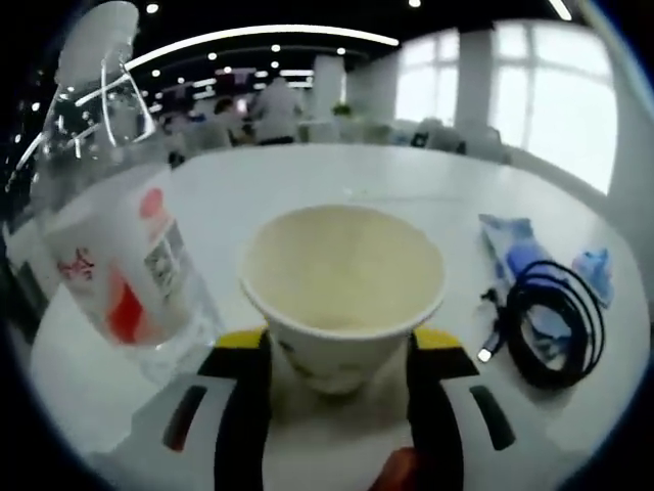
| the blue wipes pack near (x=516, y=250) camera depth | 0.196 m |
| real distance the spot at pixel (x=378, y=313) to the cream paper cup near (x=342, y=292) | 0.021 m |
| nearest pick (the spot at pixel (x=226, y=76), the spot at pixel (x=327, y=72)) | the spot at pixel (x=226, y=76) |
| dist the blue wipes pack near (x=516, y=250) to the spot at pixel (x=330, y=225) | 0.243 m |
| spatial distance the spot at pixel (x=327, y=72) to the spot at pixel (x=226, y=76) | 3.270 m |
